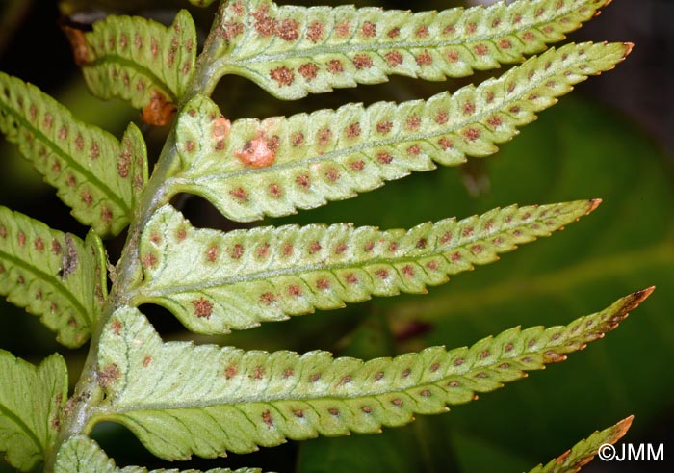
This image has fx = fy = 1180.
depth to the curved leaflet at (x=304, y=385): 9.7 cm
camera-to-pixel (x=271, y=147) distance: 9.9 cm
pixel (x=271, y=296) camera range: 9.8 cm
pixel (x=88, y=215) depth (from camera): 10.1 cm
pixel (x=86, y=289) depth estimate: 10.0 cm
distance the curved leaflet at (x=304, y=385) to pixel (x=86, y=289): 2.0 cm
